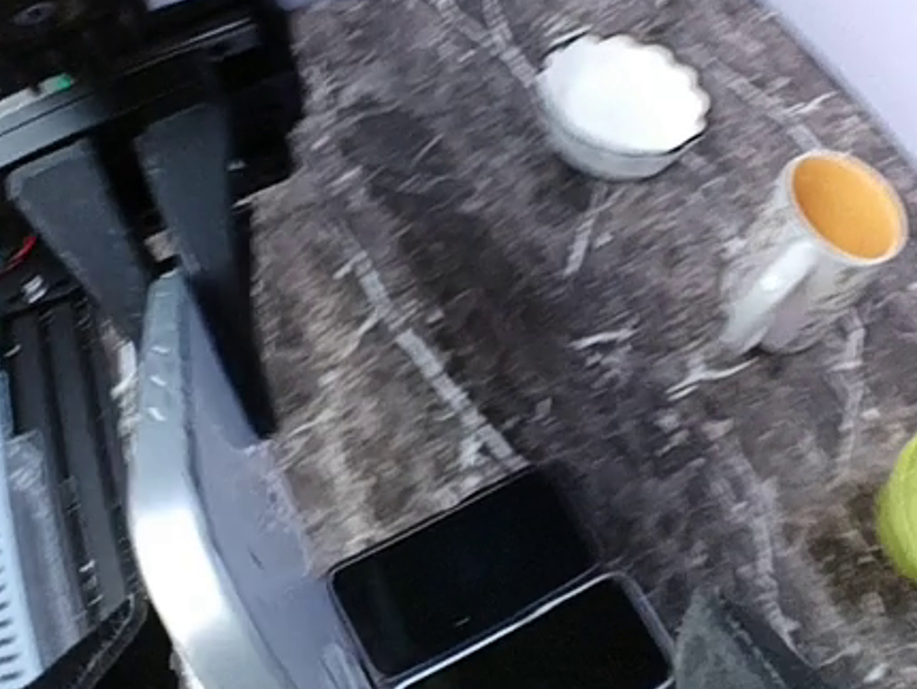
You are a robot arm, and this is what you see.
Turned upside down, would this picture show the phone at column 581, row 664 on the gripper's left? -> Yes.
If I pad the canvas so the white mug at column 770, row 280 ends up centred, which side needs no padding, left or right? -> Left.
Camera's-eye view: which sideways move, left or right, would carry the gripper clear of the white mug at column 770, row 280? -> Left.
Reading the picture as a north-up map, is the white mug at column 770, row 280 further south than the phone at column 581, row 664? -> No.
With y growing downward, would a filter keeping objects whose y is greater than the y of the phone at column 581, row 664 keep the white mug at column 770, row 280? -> No.
